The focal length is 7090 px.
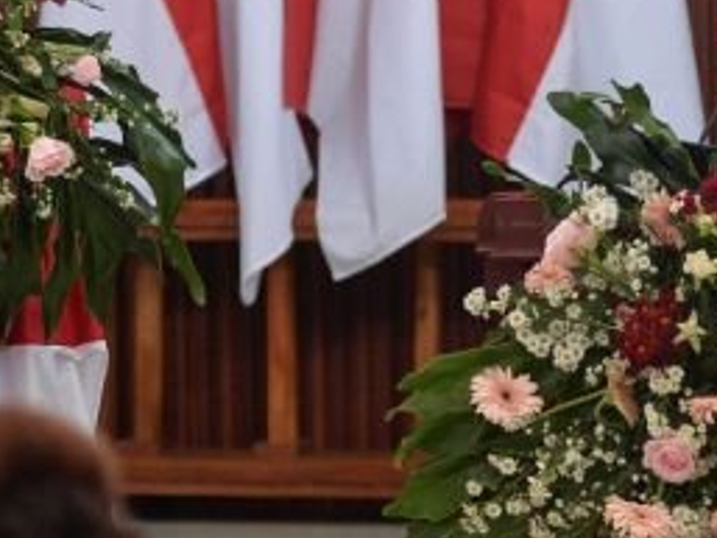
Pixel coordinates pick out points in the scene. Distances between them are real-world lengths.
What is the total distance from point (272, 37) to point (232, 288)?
3.37 ft

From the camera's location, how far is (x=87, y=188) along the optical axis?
34.2ft

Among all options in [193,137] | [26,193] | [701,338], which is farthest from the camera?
[193,137]

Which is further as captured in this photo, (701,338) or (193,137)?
(193,137)

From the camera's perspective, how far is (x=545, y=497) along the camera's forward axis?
888 cm

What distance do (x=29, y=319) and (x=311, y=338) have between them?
6.49 metres

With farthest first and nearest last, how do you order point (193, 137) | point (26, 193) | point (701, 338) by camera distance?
point (193, 137) > point (26, 193) > point (701, 338)

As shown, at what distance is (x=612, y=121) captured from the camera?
30.6ft

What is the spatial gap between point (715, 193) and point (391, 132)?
7.43m

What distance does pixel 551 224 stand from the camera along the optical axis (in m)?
9.79

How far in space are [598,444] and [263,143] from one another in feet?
24.1

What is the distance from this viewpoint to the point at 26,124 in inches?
402

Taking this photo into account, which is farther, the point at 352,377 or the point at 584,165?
the point at 352,377

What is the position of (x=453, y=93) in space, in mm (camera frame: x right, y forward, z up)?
(223, 16690, 414)

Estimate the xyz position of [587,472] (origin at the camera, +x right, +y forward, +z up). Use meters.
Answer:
(0.29, 8.88, -0.26)

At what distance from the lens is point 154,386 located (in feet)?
55.0

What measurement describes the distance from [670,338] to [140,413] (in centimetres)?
811

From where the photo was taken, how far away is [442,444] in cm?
946

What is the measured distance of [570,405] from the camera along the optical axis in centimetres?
894

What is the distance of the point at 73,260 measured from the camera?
10538 mm

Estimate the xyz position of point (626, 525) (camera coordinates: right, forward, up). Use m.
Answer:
(0.32, 8.50, -0.31)

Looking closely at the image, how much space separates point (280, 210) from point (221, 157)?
19 centimetres
